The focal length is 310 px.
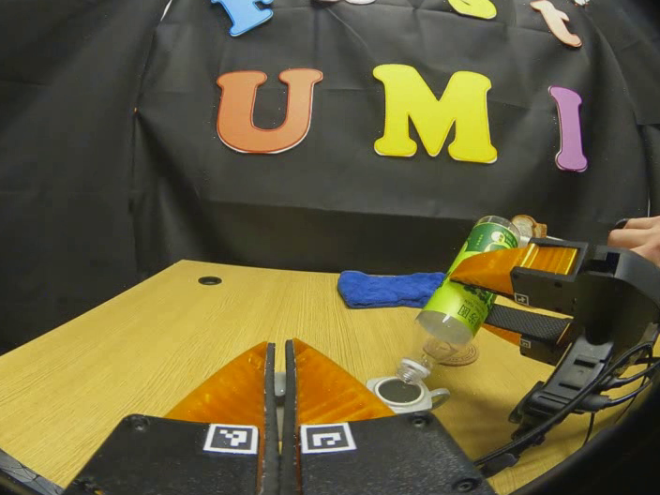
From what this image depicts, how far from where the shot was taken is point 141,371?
11.15 inches

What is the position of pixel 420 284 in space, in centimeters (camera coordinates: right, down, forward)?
(20.7, 9.7, 65.6)

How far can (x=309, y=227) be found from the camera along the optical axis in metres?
0.773

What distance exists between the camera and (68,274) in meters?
0.594

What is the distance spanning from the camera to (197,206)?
0.790m

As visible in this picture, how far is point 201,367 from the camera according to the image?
326 mm

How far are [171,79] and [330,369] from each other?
3.379ft

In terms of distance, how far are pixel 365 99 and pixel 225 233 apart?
58.2 centimetres

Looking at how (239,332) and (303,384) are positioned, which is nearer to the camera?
(303,384)

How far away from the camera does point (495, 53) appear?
0.664 m

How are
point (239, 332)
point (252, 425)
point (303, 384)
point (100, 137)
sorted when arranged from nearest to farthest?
point (252, 425), point (303, 384), point (239, 332), point (100, 137)

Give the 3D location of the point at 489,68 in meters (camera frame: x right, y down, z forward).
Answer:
(0.533, -0.593, 0.674)

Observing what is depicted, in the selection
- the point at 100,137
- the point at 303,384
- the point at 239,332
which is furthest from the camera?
the point at 100,137

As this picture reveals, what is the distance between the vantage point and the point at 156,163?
77.6cm

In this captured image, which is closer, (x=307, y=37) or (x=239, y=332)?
(x=239, y=332)

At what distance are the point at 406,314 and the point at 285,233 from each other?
0.399 meters

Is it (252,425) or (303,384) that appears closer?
(252,425)

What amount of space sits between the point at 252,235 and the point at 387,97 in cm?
57.8

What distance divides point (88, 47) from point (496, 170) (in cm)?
127.0

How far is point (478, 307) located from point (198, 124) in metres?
0.876

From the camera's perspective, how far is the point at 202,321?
1.486 feet

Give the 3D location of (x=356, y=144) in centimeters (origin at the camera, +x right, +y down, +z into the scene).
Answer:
(7.8, -30.5, 75.0)

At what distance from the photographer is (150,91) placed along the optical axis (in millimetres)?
714
